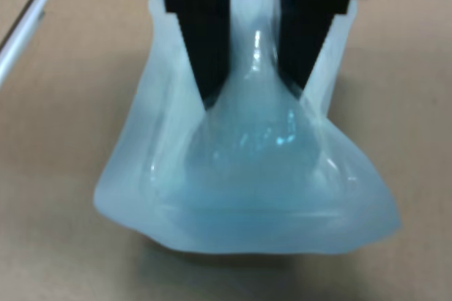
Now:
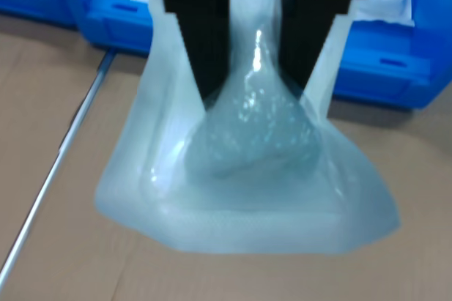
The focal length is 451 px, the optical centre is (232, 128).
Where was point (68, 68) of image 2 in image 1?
out of view
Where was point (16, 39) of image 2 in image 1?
out of view
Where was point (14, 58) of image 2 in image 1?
out of view
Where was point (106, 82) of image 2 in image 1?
out of view
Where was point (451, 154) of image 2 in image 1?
out of view
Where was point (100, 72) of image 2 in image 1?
out of view
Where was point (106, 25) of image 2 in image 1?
out of view
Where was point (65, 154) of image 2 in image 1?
out of view
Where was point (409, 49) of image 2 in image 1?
out of view
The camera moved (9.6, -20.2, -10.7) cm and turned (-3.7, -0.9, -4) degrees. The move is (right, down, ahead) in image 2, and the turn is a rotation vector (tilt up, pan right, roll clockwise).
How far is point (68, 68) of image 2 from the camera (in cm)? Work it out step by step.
Same point in image 1: out of view, so can't triangulate
Depth by eye ≈ 40.6 cm
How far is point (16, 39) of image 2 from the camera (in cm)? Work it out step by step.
Same point in image 1: out of view, so can't triangulate
Depth by eye ≈ 42.0 cm
